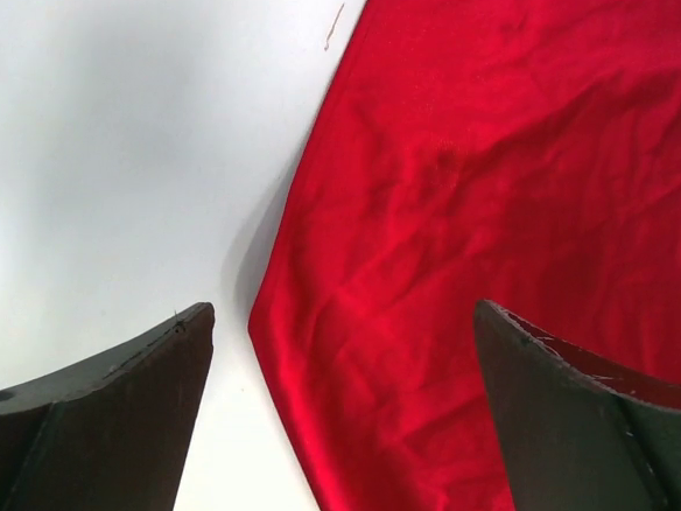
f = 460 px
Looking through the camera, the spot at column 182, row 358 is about 0.118m away.
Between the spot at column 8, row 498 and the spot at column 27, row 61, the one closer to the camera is the spot at column 8, row 498.
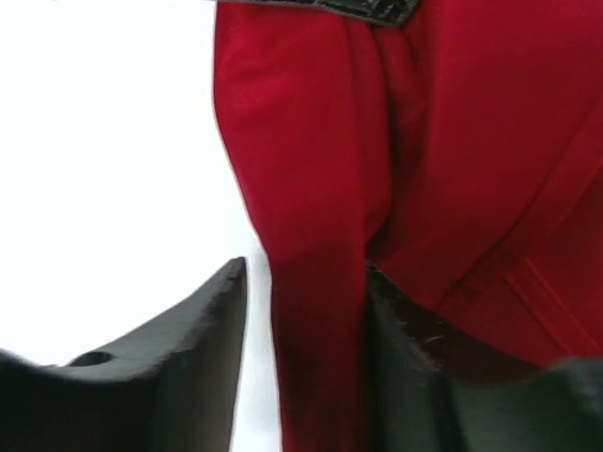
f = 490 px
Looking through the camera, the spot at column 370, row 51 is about 0.132m away.
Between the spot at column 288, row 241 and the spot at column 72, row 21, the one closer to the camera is the spot at column 288, row 241.
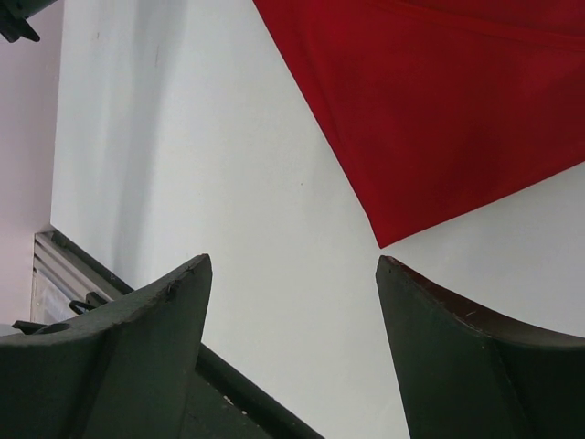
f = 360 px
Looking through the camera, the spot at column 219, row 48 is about 0.367m away.
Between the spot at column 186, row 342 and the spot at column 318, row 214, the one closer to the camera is the spot at column 186, row 342.
